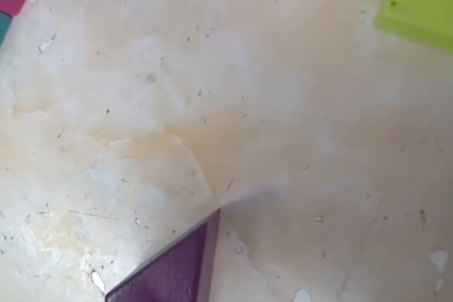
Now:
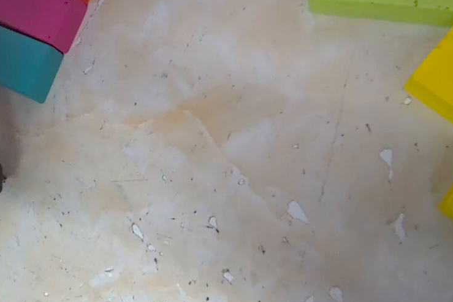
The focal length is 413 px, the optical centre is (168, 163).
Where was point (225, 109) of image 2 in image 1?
[231, 146]
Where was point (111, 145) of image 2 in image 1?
[71, 161]
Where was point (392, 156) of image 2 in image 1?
[446, 261]
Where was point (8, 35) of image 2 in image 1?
out of view
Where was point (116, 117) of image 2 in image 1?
[80, 124]
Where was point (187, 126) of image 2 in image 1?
[176, 158]
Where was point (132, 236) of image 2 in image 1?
[91, 285]
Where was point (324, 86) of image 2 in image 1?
[373, 144]
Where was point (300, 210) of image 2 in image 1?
out of view
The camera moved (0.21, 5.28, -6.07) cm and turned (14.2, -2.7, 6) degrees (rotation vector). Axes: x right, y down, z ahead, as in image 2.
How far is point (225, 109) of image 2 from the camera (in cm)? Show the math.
Same point in image 1: (231, 146)
Lens distortion: small
With the camera's turn undone = (231, 146) rotated by (-14.2, 2.7, -6) degrees = (256, 242)
Parallax in y = 242 - 109 = 133 px
Pixels from centre = 242 - 163 = 79 px
Depth = (focal length * move down - pixels from centre * move ahead) / parallax = (413 * 5.28 - 79 * (-6.07)) / 133 = (2180.64 - (-479.53)) / 133 = 2660.17 / 133 = 20.0 cm
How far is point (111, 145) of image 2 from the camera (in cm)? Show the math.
Same point in image 1: (71, 161)
Lens distortion: small
With the camera's turn undone = (71, 161) rotated by (-14.2, 2.7, -6) degrees = (94, 274)
Parallax in y = 274 - 145 = 129 px
Pixels from centre = 274 - 163 = 111 px
Depth = (focal length * move down - pixels from centre * move ahead) / parallax = (413 * 5.28 - 111 * (-6.07)) / 129 = (2180.64 - (-673.77)) / 129 = 2854.41 / 129 = 22.1 cm
